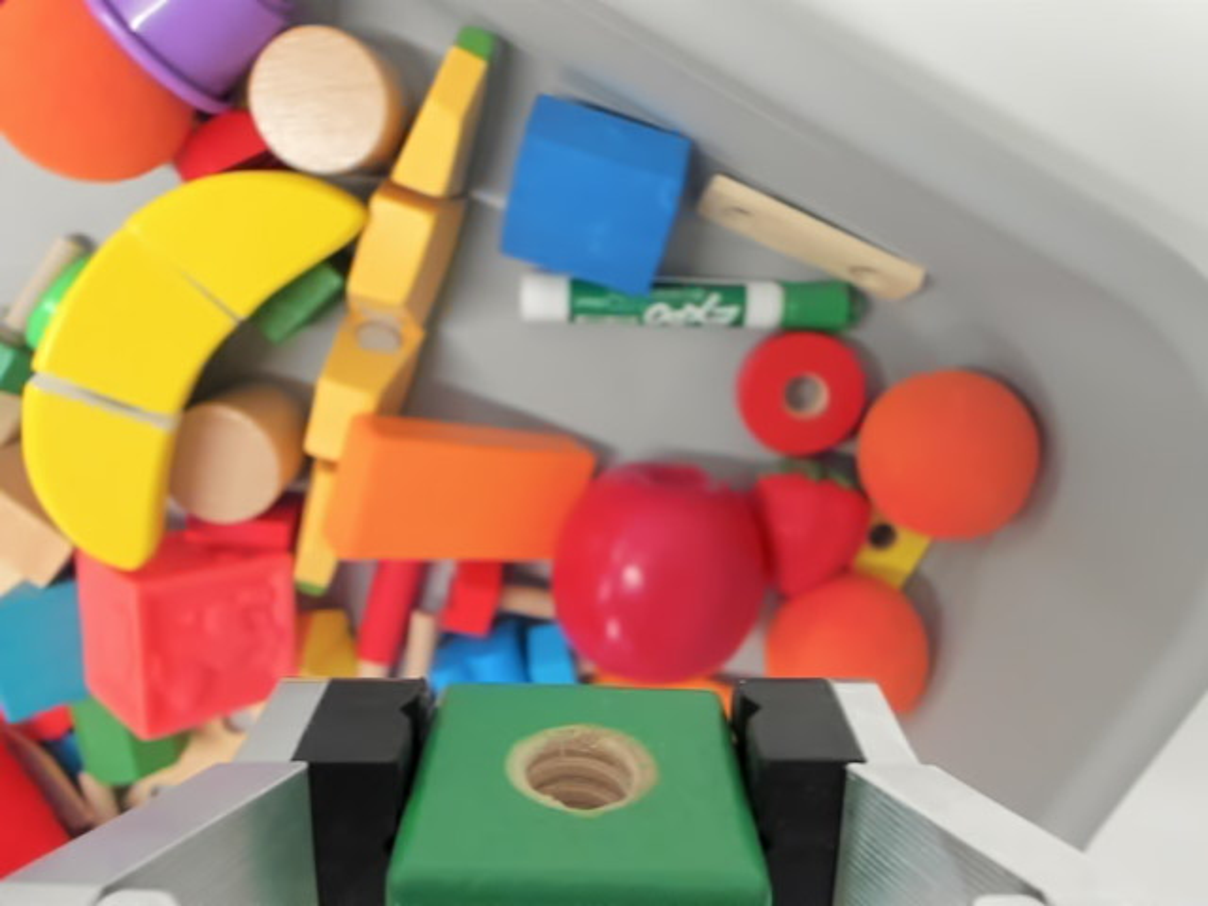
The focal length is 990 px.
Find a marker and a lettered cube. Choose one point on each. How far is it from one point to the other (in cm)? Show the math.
Marker: pixel (552, 297), depth ≈ 33.9 cm
Lettered cube: pixel (191, 631), depth ≈ 32.0 cm
Offset across the image ≈ 16.1 cm
Depth offset = 33.9 − 32.0 = 1.9 cm
Total distance = √(offset across the image² + depth offset²) = √(16.1² + 1.9²) = 16.2 cm
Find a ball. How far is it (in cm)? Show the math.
Position in the image: (950, 442)
Opposite edges: (859, 454), (1039, 454)
Size in pixels = 1039 − 859 = 180 px
Physical size ≈ 5.7 cm
Distance from the camera = focal length × physical size / size in pixels = 990 × 5.7 / 180 = 31.4 cm
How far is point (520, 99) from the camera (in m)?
0.324
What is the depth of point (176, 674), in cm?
31.9
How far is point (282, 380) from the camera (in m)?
0.362
